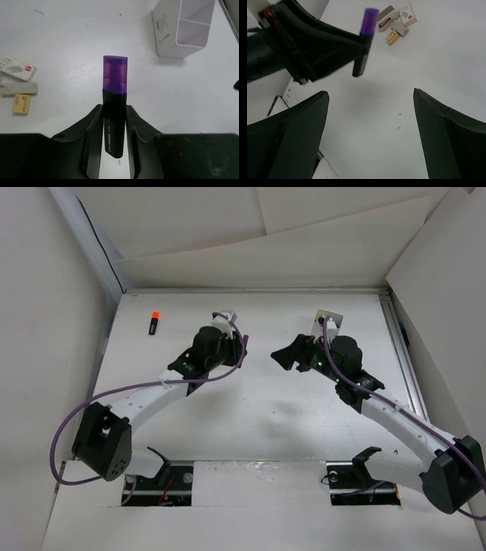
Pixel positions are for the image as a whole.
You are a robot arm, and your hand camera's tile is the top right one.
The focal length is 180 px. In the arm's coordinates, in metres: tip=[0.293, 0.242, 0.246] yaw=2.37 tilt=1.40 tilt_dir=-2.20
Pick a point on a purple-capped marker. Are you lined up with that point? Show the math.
Purple-capped marker: pixel (367, 27)
Going straight down, the gripper lands at: (454, 128)
Offset right in the picture: about -0.036 m
Offset up in the picture: about 0.110 m
Picture right, in the arm's axes = (cos(yaw), sin(yaw)) = (cos(2.37), sin(2.37)) = (-0.717, 0.697)
Picture up, in the arm's axes = (-sin(yaw), cos(yaw)) = (-0.697, -0.717)
Move = offset right * picture right + offset up * picture up = -0.036 * (-0.717, 0.697) + 0.110 * (-0.697, -0.717) = (-0.051, -0.104) m
New position = tip + move = (0.293, 0.242) + (-0.051, -0.104) = (0.242, 0.138) m
Length of the move = sqrt((-0.051)^2 + (-0.104)^2) = 0.116 m
Lined up (within 0.02 m)? 0.116 >= 0.02, so no
